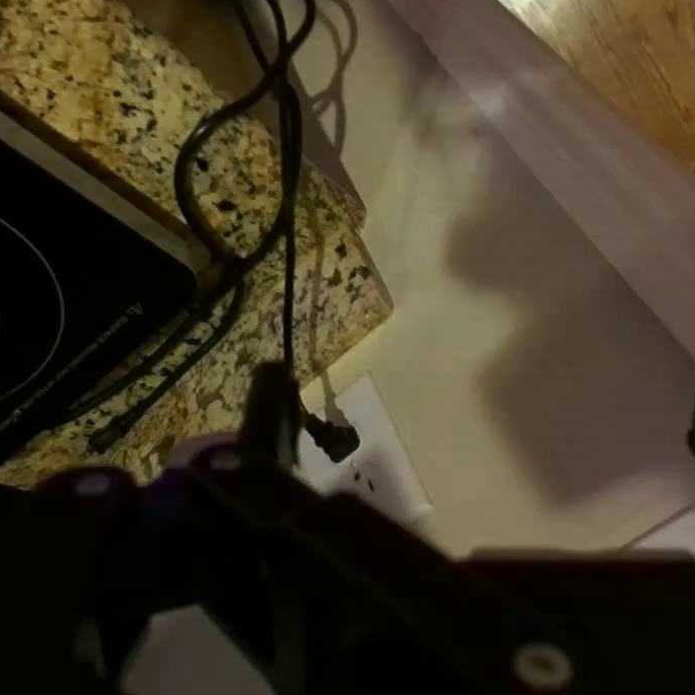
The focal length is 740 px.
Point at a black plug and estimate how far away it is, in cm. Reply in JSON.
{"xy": [335, 437], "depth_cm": 52.2}
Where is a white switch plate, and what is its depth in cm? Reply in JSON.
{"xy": [375, 473], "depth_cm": 51.1}
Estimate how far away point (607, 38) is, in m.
1.73
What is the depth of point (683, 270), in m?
0.42
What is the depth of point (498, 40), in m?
0.62
